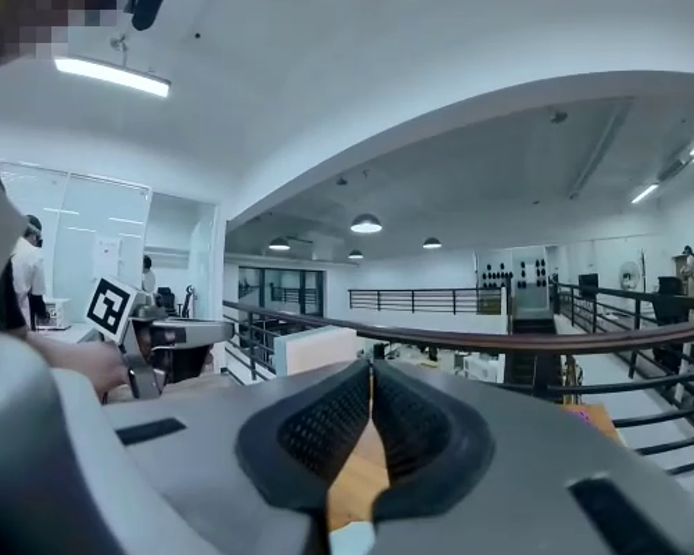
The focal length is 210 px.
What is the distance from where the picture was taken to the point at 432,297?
5763mm

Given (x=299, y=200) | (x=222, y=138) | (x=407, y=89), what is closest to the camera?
(x=407, y=89)

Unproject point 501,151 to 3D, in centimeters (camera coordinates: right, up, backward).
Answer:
(238.4, 194.6, -239.1)

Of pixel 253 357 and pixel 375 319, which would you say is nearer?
pixel 253 357

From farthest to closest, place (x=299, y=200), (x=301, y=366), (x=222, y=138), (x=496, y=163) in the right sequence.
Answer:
1. (x=299, y=200)
2. (x=496, y=163)
3. (x=222, y=138)
4. (x=301, y=366)

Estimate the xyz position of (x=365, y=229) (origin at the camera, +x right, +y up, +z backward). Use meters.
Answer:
(0.289, 0.757, -3.256)

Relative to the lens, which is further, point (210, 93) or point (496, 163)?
point (496, 163)

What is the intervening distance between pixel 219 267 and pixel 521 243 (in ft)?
20.074

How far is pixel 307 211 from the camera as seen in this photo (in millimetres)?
5195

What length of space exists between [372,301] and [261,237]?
4.003 meters

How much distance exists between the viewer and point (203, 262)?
2.913 metres

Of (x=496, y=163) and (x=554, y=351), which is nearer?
(x=554, y=351)

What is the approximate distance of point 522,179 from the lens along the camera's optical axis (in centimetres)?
294.4

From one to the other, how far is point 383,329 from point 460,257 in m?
5.157

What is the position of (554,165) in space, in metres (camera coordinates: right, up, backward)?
(3.610, 1.915, -2.312)

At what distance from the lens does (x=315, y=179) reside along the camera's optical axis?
5.456ft

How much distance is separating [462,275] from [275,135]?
5.383m

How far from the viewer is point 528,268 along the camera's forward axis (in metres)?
4.525

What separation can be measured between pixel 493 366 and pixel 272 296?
591.6 cm

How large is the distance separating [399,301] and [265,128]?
5.645 m

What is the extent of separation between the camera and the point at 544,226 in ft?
11.691

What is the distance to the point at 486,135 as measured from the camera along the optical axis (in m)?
2.149

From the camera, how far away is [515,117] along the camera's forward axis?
1683 mm
